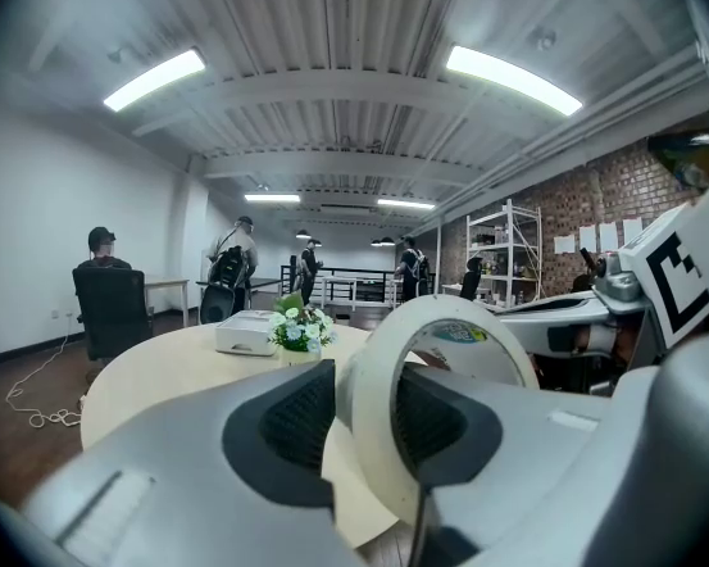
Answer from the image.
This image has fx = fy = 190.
Quick sanity check: the spot at pixel (346, 163) more than 1 metre out from the camera? Write 1 for yes and 0 for no.
1
farther from camera: the spot at pixel (204, 355) or the spot at pixel (407, 227)? Answer in a sentence.
Of the pair the spot at pixel (204, 355) and the spot at pixel (407, 227), the one farther out is the spot at pixel (407, 227).
Say the depth of the spot at pixel (190, 184). Round it. Answer in a sentence.
The spot at pixel (190, 184) is at a depth of 2.5 metres.
Work out how far the spot at pixel (263, 338) is from the camera's viewpoint. Round it. Answer in a sentence.
The distance between the camera and the spot at pixel (263, 338) comes out to 0.6 metres.
Check whether the spot at pixel (457, 130) lies at a greater depth than the spot at pixel (251, 184). Write 1 for yes and 0 for no.
0
How much distance lies between the spot at pixel (457, 130) and the spot at pixel (204, 355), point to point? Round it. Answer in a sentence.
The actual distance between the spot at pixel (457, 130) and the spot at pixel (204, 355) is close to 3.3 metres.
